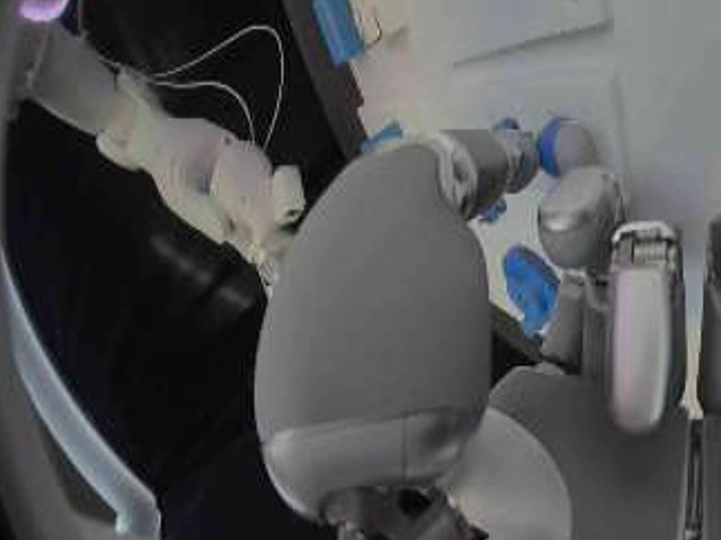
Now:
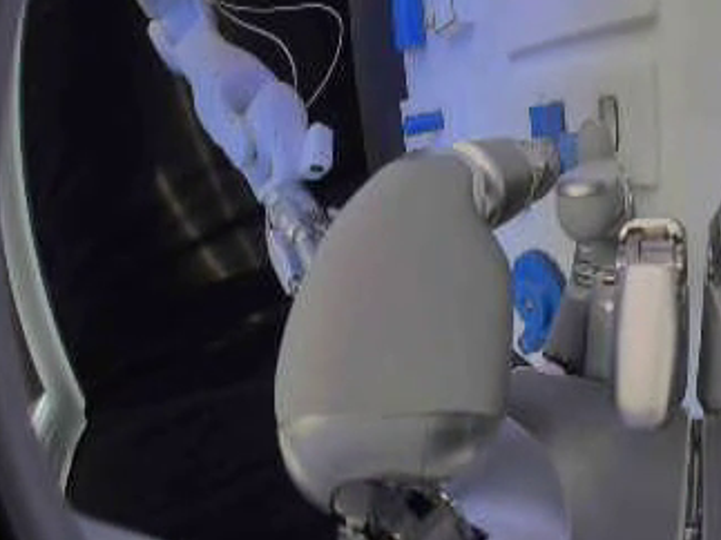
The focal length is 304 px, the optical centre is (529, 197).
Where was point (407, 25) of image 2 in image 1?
[341, 39]
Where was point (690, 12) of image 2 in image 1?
[653, 9]
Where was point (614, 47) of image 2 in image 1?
[565, 54]
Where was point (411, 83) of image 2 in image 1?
[363, 91]
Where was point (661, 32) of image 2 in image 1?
[619, 35]
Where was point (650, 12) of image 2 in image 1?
[601, 19]
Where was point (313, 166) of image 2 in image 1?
[287, 211]
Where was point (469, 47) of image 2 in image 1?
[409, 54]
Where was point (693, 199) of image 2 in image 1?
[672, 212]
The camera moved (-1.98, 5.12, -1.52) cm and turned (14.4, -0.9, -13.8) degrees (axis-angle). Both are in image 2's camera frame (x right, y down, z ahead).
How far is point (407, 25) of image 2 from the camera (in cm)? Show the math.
Same point in image 1: (341, 39)
Lens distortion: too large to triangulate
Depth ~ 28.2 cm
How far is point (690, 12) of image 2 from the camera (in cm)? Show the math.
Same point in image 1: (653, 9)
Lens distortion: too large to triangulate
Depth ~ 11.6 cm
